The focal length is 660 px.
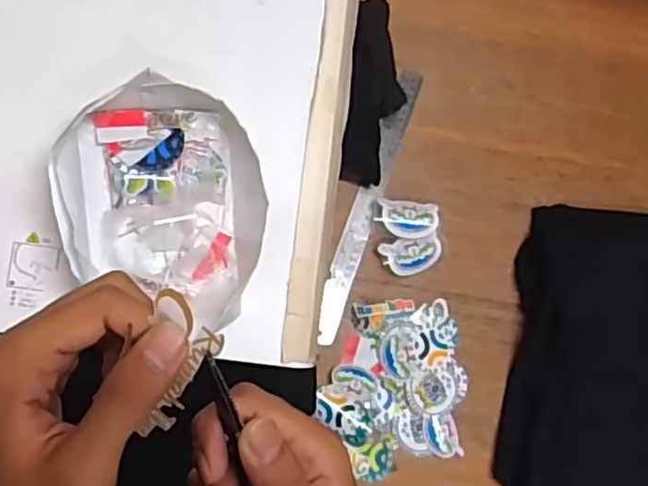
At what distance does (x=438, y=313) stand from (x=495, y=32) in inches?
13.32

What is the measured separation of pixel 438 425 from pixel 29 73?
1.765 feet

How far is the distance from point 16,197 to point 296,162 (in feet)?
0.753

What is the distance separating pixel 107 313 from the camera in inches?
9.49

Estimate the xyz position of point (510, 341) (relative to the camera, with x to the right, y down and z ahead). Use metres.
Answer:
(0.203, 0.112, 0.767)

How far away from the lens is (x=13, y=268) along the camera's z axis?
487 millimetres

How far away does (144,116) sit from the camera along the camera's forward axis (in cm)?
51.7

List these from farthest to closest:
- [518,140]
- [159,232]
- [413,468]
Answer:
1. [518,140]
2. [413,468]
3. [159,232]

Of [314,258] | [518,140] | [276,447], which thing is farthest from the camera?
[518,140]

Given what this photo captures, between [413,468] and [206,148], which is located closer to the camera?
[206,148]

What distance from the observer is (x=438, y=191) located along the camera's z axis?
0.784 metres

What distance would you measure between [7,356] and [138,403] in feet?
0.176

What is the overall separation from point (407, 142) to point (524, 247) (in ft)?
0.580

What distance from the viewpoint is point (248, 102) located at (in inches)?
21.96

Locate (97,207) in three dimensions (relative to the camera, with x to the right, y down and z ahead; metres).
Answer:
(-0.179, -0.028, 0.501)

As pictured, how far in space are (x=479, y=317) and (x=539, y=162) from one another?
194mm

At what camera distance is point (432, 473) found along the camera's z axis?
729mm

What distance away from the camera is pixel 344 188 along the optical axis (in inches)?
29.17

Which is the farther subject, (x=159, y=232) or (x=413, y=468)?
(x=413, y=468)

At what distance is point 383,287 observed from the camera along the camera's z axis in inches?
29.22

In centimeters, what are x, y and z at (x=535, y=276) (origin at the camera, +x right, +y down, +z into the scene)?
(22.5, 3.9, 75.9)

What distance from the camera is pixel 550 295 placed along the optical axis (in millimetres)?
742
